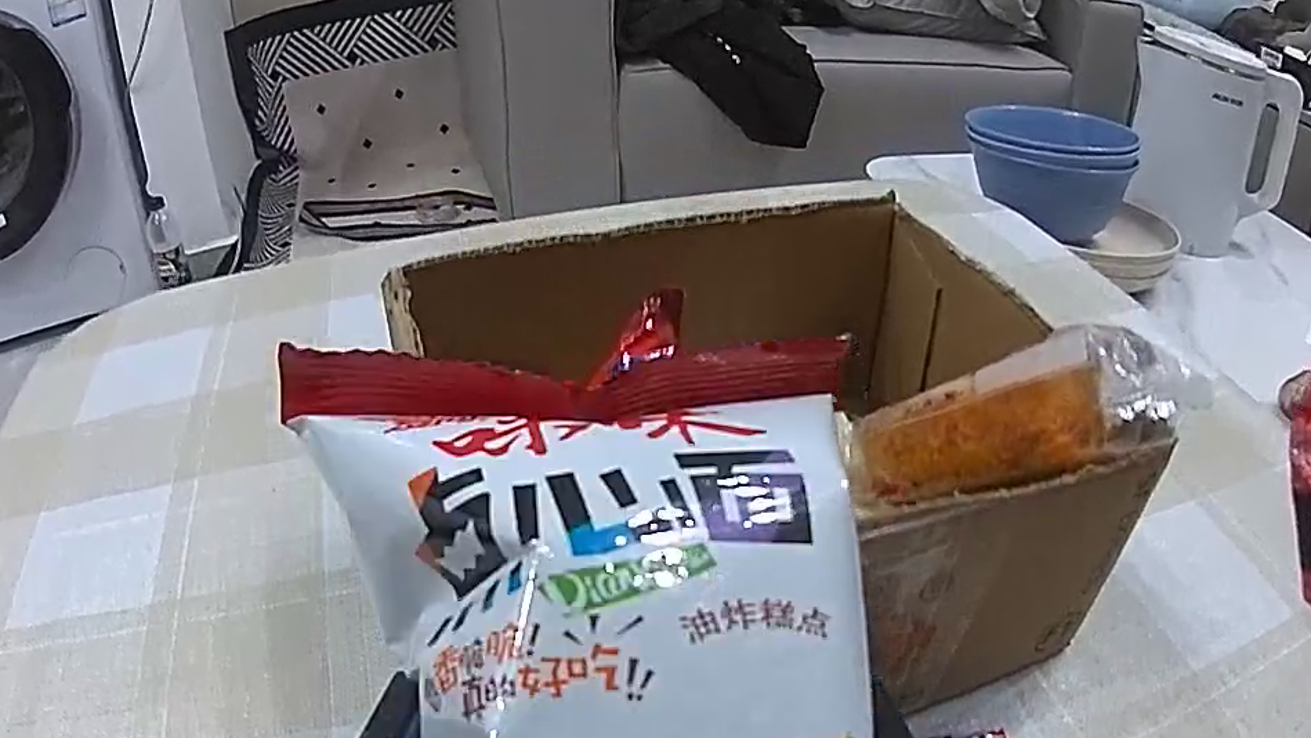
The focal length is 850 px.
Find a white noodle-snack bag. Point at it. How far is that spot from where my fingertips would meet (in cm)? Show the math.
Where the fingertips would meet: pixel (638, 696), depth: about 13.1 cm
White noodle-snack bag: pixel (619, 612), depth: about 11.0 cm
Forward = object depth - fingertip depth = 11.0 - 13.1 = -2.1 cm
Right of the fingertips: about -0.3 cm
Down from the fingertips: about -1.7 cm
Straight-line distance = sqrt(forward^2 + right^2 + down^2) = sqrt((-2.1)^2 + (-0.3)^2 + (-1.7)^2) = 2.7 cm
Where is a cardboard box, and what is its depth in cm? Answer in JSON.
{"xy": [980, 588], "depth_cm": 27.3}
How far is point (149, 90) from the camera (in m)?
1.419
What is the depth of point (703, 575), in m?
0.115
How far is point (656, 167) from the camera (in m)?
1.583
